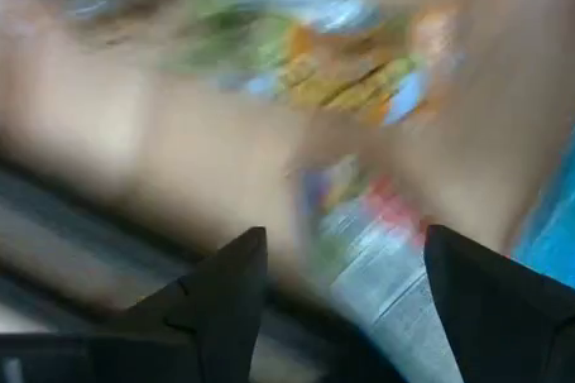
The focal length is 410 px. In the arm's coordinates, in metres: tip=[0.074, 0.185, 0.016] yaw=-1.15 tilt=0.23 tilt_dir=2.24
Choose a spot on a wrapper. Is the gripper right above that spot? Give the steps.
Wrapper: at (364, 237)
Going straight down, the gripper lands at: (368, 210)
Gap right in the picture ≈ -0.001 m
Gap up in the picture ≈ -0.009 m
Picture right, in the arm's axes = (cos(yaw), sin(yaw)) = (cos(-1.15), sin(-1.15)) = (0.408, -0.913)
Picture up, in the arm's axes = (-sin(yaw), cos(yaw)) = (0.913, 0.408)
Move = gap right * picture right + gap up * picture up = -0.001 * (0.408, -0.913) + (-0.009) * (0.913, 0.408) = (-0.009, -0.003) m
Target = tip + move = (0.074, 0.185) + (-0.009, -0.003) = (0.065, 0.182) m
Length of the move = sqrt((-0.009)^2 + (-0.003)^2) = 0.009 m
Lined up (within 0.02 m)? 0.009 < 0.02, so yes
